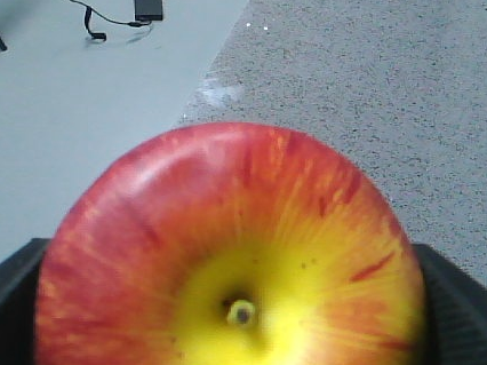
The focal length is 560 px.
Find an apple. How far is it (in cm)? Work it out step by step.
Location: (230, 284)
Opposite edges: (40, 278), (421, 278)
Size in pixels = 421 - 40 = 381 px
Actual size: about 6.7 cm
Depth = focal length * actual size / size in pixels = 560 * 6.7 / 381 = 9.8 cm
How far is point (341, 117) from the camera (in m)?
0.62
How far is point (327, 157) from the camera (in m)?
0.11
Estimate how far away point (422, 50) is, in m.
0.70
